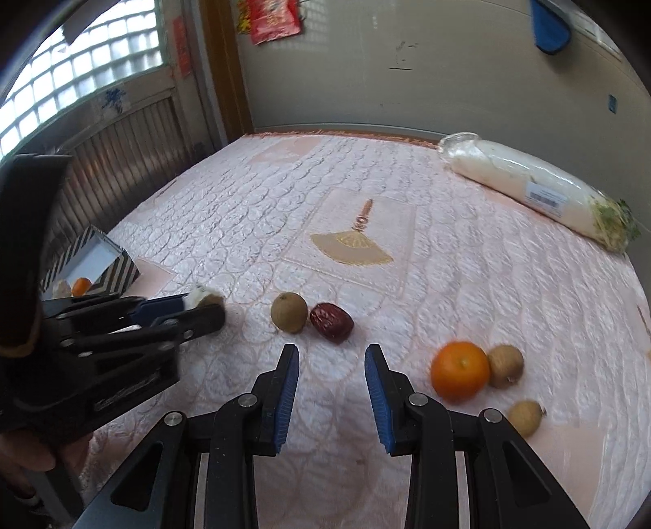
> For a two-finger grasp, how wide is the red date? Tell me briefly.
The estimated width of the red date is 1 inch.
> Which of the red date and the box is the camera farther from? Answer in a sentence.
From the camera's viewpoint, the farther of the red date and the box is the box.
